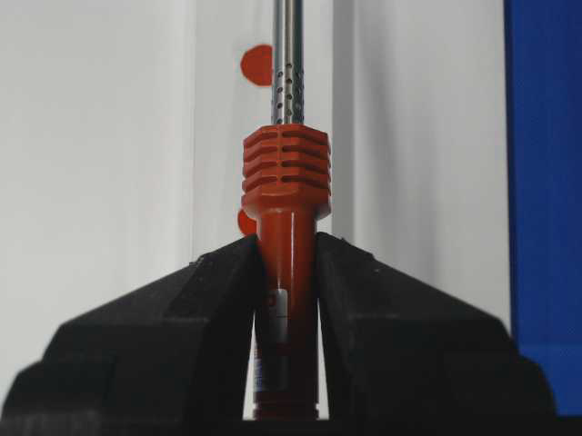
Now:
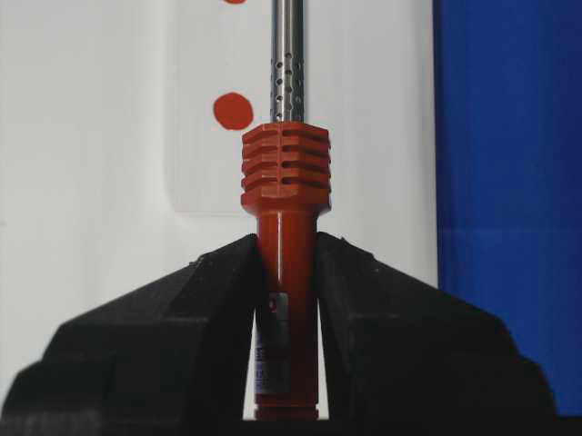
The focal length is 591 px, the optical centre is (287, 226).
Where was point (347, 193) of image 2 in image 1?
hidden
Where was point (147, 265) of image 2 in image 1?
hidden
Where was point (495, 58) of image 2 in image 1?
[581, 129]
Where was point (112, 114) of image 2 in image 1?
[113, 208]
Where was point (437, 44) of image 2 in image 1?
[510, 112]
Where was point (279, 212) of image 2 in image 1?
moved
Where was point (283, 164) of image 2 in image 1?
moved
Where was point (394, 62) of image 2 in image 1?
[456, 137]
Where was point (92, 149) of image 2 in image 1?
[89, 251]
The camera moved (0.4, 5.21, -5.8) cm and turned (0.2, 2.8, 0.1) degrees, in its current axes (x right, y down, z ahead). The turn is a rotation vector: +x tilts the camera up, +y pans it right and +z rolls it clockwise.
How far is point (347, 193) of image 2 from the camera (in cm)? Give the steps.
Same point in image 1: hidden, so can't triangulate
Estimated depth ≈ 32.4 cm
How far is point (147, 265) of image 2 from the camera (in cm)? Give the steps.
Same point in image 1: hidden, so can't triangulate
Estimated depth ≈ 30.8 cm
